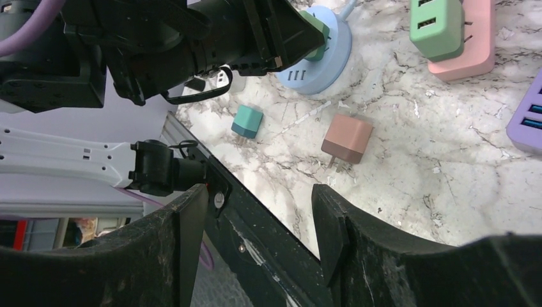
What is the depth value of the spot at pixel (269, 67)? around 25.5 centimeters
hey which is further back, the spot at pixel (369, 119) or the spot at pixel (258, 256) the spot at pixel (258, 256)
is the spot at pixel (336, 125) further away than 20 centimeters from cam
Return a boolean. true
